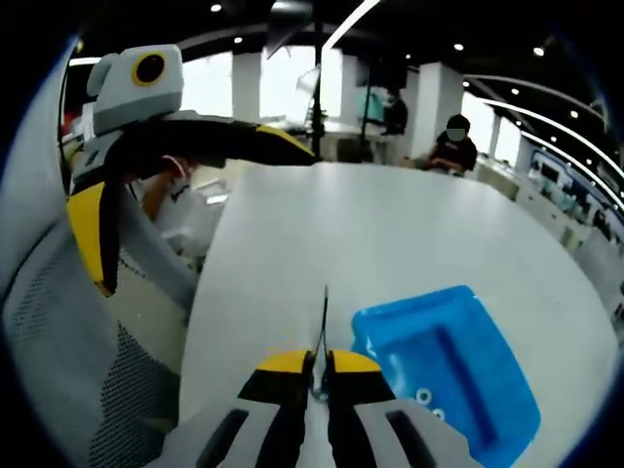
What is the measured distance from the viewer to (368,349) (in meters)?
0.117

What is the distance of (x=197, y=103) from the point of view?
2821 millimetres

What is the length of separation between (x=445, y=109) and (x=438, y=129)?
1.398 feet

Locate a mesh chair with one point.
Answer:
(87, 390)

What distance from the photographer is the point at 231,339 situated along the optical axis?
0.166 metres

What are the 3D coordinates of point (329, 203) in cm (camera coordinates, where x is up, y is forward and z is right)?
(8.8, 39.7, 2.5)

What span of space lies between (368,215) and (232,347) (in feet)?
0.996

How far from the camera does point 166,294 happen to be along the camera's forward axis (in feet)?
0.613

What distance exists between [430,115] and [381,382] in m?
4.037

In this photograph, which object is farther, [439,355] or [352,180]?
[352,180]

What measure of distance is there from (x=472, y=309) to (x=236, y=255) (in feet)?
0.910

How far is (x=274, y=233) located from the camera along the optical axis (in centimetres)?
30.6

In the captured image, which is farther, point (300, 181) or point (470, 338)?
point (300, 181)

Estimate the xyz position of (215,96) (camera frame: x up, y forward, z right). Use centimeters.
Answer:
(296.0, 283.9, -194.9)

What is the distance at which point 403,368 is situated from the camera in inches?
5.74

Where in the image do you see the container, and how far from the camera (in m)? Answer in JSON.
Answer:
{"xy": [453, 361], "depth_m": 0.142}

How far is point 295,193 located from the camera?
0.431 m

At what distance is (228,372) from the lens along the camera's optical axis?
139 mm

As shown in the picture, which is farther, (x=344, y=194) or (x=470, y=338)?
(x=344, y=194)
